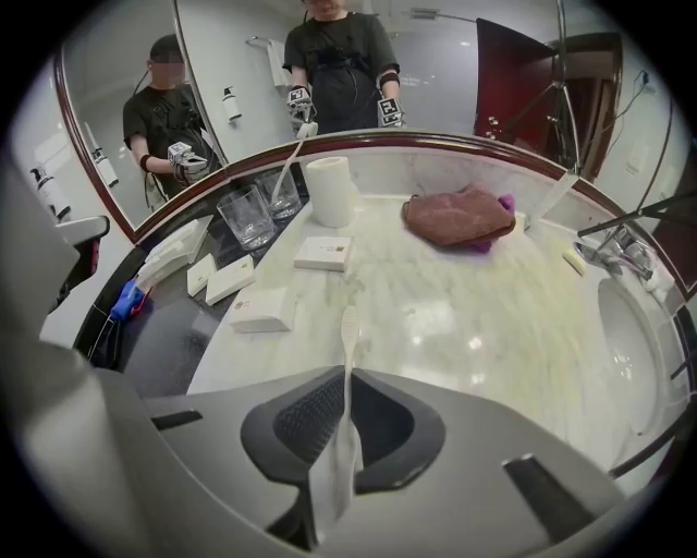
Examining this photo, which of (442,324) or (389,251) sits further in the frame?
(389,251)

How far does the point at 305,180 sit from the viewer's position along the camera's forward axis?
1.110 feet

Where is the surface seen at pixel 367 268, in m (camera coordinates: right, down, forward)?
(0.022, -0.018, 0.208)

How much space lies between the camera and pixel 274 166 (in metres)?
0.312

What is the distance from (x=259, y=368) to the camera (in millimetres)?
143

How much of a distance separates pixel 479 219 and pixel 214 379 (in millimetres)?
379

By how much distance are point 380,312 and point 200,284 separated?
29.5 centimetres

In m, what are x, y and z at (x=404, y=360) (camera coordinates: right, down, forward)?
(0.049, 0.069, 0.135)

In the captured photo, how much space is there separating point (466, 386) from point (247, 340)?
0.741 feet

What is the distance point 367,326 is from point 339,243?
0.119 meters

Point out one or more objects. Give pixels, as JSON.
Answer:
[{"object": "toothbrush", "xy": [346, 350]}]

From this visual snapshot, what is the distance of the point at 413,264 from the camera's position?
20.3cm

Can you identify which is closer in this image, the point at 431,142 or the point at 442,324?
the point at 442,324

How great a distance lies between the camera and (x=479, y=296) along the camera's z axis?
16.1 cm

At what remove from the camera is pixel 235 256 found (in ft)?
0.892

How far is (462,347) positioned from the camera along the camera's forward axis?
0.133m

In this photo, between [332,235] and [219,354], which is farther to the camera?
[332,235]

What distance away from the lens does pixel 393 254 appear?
0.716 ft
